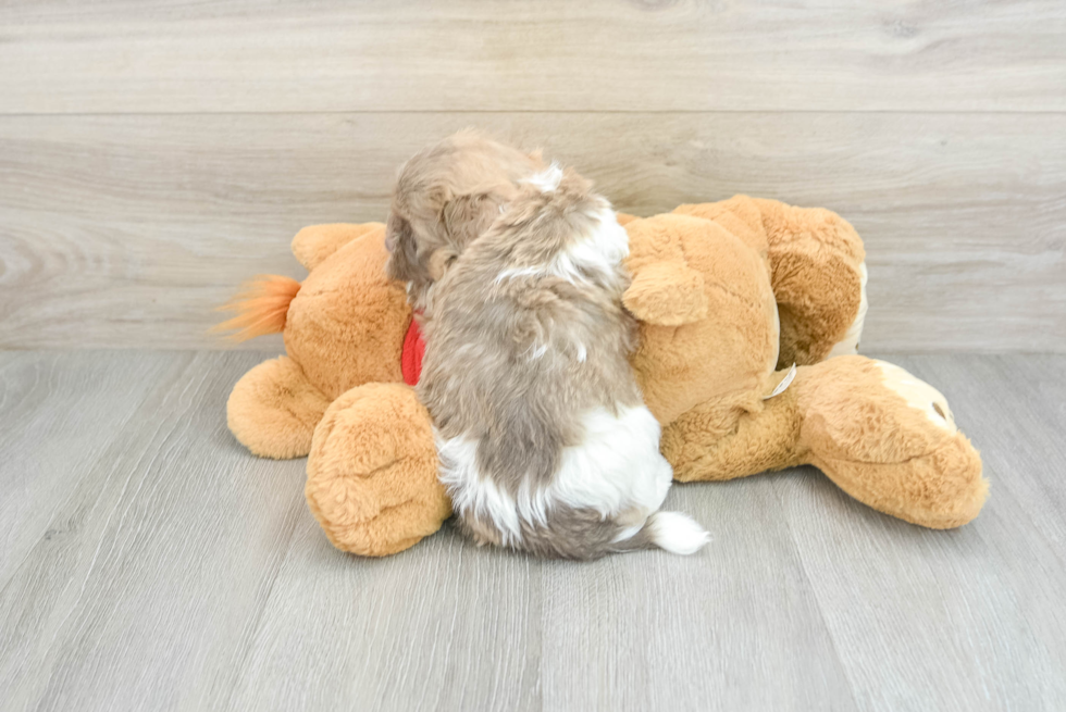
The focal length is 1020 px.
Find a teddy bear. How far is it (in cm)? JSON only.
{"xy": [689, 364], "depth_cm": 58.5}
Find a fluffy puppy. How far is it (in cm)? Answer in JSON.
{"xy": [541, 376], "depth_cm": 54.2}
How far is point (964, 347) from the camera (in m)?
0.78
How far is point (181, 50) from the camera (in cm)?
69.1
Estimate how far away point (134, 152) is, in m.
0.72
